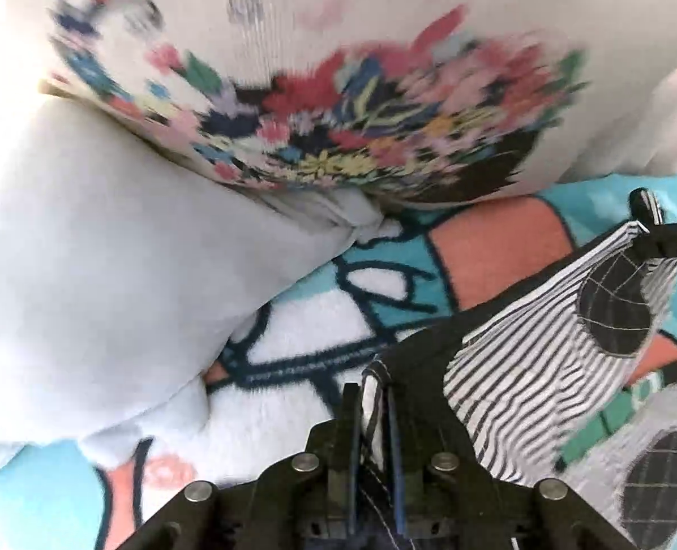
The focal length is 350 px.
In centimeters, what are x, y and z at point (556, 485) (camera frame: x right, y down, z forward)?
(4.8, 4.7, 5.6)

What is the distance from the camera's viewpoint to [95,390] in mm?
153

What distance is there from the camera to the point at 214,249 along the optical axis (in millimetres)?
177

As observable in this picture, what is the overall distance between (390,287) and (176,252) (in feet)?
0.434

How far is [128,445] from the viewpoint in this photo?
6.77 inches

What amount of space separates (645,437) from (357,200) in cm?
26.5

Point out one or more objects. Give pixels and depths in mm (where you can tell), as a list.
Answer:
- blanket (310,318): 213 mm
- striped pants (536,375)

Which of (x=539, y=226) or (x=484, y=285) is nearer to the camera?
(x=484, y=285)

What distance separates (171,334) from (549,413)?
20.4cm

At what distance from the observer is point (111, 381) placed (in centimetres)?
15.8

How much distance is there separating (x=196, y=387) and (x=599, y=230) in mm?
354

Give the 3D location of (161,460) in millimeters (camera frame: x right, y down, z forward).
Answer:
(-111, 108, 169)

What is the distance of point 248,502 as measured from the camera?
6.3 centimetres

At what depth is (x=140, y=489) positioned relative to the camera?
0.520ft

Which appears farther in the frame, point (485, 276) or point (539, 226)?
point (539, 226)

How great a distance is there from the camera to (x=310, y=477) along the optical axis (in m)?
0.069

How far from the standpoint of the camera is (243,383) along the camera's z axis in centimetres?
19.4

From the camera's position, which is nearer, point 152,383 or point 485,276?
point 152,383
